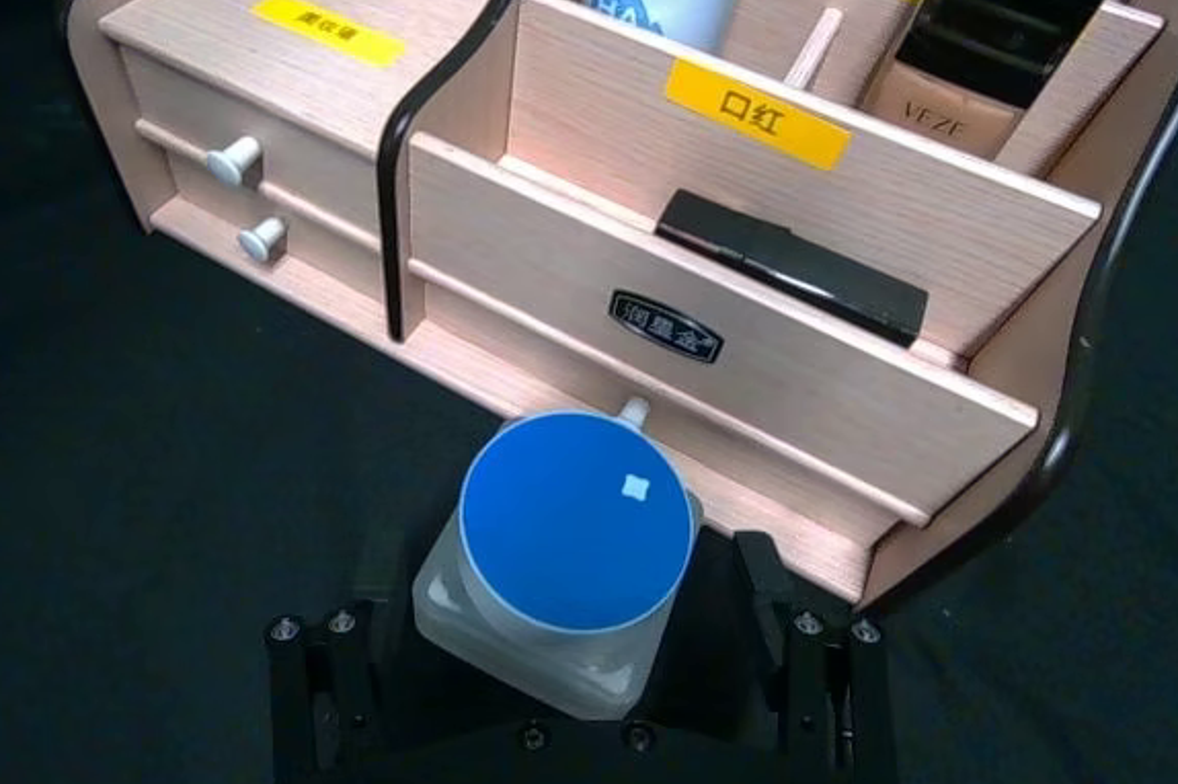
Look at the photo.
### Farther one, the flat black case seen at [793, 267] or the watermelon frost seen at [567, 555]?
flat black case

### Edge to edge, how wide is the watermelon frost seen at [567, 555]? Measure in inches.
2.0

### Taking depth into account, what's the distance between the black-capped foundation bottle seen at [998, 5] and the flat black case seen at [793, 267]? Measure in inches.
3.2

